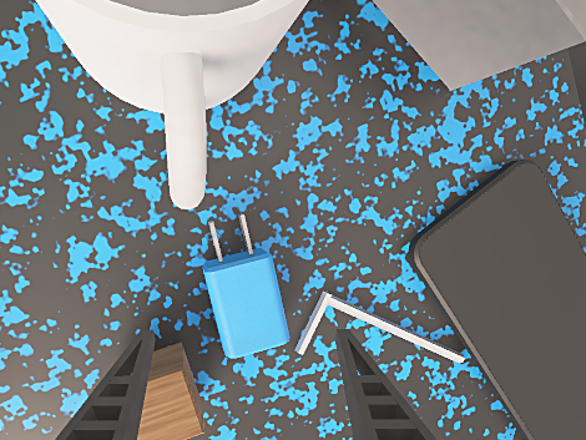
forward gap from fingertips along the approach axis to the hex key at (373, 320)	5.6 cm.
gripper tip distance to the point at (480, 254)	13.5 cm.
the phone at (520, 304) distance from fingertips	15.7 cm.
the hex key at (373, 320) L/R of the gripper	Right.
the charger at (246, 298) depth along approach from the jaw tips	4.2 cm.
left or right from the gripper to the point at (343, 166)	Right.
